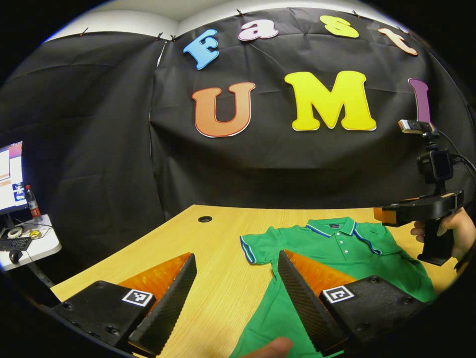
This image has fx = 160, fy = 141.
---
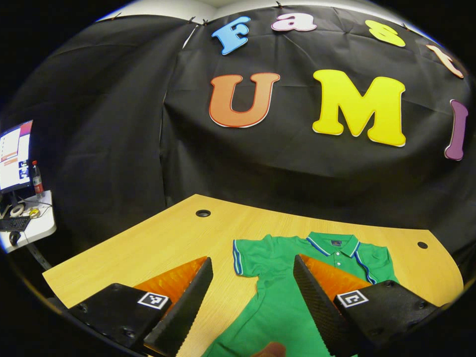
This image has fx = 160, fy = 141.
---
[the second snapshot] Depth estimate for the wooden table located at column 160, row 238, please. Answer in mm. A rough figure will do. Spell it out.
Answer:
three hundred eighty-four millimetres
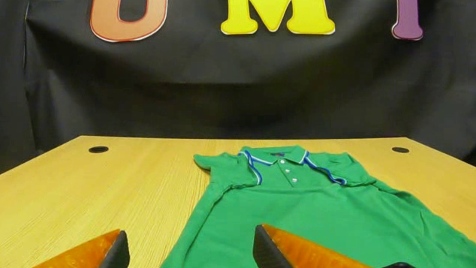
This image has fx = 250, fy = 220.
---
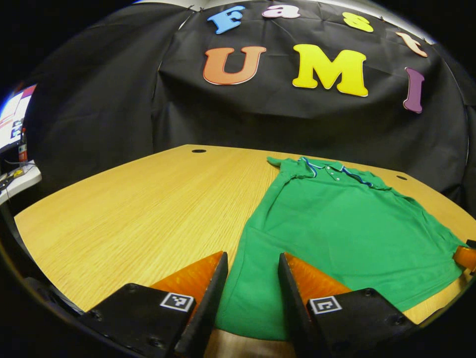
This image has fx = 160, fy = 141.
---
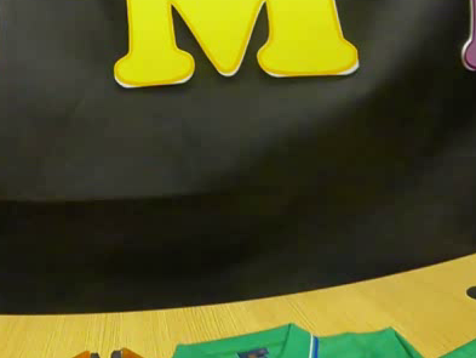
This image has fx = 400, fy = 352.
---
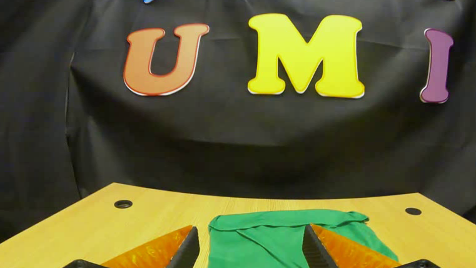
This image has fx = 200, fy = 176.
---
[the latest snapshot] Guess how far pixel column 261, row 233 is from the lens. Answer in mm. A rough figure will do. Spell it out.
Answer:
three hundred sixty-nine millimetres
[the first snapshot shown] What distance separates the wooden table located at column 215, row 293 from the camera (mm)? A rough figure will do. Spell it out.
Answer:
two hundred twenty-seven millimetres
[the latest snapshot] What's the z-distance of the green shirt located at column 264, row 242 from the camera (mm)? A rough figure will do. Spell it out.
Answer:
three hundred thirty-four millimetres
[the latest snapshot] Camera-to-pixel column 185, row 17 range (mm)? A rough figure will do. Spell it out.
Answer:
five hundred sixty-six millimetres
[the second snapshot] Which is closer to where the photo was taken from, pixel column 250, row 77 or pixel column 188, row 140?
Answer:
pixel column 250, row 77
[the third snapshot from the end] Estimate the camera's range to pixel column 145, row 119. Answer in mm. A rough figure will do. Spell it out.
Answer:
six hundred seventy-seven millimetres
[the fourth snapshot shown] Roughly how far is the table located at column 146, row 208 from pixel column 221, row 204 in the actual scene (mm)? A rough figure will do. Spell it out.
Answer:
one hundred thirty-one millimetres
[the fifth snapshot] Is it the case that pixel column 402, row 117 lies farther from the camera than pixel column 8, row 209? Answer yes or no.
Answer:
yes
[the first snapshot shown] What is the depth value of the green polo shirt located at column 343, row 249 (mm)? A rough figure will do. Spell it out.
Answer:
three hundred two millimetres
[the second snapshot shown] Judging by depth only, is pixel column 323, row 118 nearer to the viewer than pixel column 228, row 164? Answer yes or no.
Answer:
yes
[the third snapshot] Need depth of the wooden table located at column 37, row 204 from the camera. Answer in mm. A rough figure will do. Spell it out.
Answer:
two hundred fifty-nine millimetres
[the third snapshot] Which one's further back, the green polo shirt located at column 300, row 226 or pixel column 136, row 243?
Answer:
the green polo shirt located at column 300, row 226
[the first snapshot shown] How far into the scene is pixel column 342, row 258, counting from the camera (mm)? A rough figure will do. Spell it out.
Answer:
two hundred sixty-nine millimetres
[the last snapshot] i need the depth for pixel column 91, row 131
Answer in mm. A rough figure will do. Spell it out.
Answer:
five hundred ninety-one millimetres
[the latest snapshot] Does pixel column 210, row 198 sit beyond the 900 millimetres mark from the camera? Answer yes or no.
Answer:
no
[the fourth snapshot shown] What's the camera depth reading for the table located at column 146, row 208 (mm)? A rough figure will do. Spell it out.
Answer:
two hundred thirty-two millimetres
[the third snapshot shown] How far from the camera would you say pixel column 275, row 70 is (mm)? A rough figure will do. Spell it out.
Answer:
six hundred seventy millimetres
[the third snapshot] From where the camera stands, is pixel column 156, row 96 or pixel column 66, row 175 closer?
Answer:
pixel column 66, row 175
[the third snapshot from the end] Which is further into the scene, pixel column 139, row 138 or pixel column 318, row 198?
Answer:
pixel column 139, row 138
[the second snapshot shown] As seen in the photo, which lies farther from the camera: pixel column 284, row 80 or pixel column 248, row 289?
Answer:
pixel column 284, row 80
